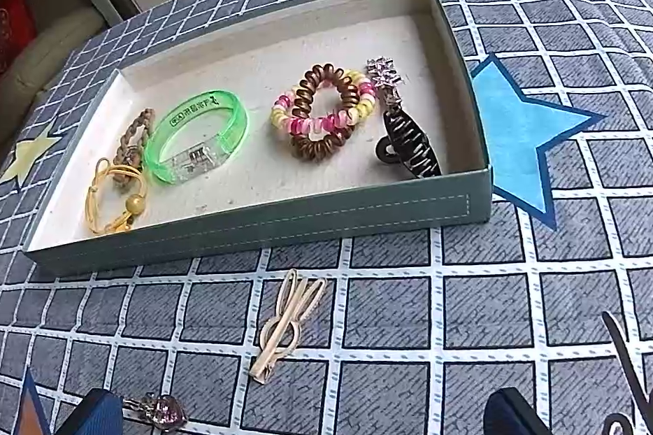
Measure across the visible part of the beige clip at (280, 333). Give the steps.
Actual size: about 5.4 cm
Endpoints: (258, 383), (307, 277)
Apparent size = sqrt((307 - 258)^2 + (383 - 277)^2) = 117 px
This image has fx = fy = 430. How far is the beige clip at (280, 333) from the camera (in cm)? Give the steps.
Depth = focal length * actual size / apparent size = 430 * 5.4 / 117 = 19.8 cm
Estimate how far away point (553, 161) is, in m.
0.187
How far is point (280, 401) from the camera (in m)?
0.181
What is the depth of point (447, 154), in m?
0.207
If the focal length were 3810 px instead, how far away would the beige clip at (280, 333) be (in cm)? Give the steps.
Depth = focal length * actual size / apparent size = 3810 * 5.4 / 117 = 175.8 cm
